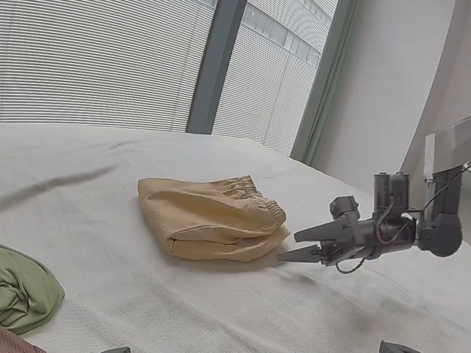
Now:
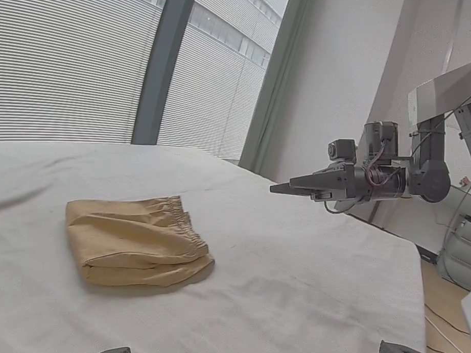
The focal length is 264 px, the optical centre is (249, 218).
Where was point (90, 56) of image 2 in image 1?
[148, 46]
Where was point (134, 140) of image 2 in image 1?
[188, 129]
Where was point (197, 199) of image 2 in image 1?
[262, 184]
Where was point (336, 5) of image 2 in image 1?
[388, 0]
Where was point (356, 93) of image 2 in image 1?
[409, 89]
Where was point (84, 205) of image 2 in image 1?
[156, 183]
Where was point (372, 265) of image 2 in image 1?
[433, 260]
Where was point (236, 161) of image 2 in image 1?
[288, 155]
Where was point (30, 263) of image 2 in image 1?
[108, 234]
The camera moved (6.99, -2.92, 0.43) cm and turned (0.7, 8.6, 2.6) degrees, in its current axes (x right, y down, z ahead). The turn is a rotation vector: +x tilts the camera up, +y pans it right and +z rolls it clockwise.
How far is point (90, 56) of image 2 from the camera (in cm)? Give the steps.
Match in image 1: (148, 46)
Lens distortion: too large to triangulate
Depth by eye ≈ 103.5 cm
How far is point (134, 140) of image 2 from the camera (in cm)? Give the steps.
Match in image 1: (188, 129)
Lens distortion: too large to triangulate
Depth by eye ≈ 146.5 cm
